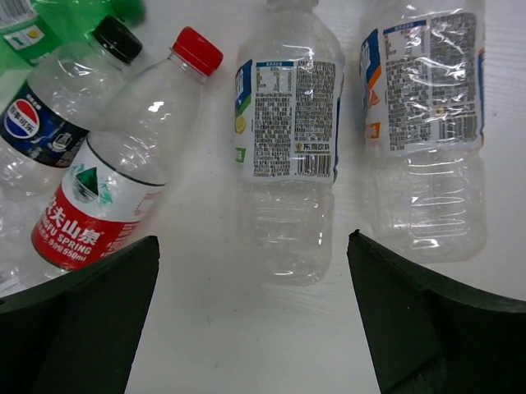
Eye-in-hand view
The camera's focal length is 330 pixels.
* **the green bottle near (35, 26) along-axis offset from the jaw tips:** 14.6 cm
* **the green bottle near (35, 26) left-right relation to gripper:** left
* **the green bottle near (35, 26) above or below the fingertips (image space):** above
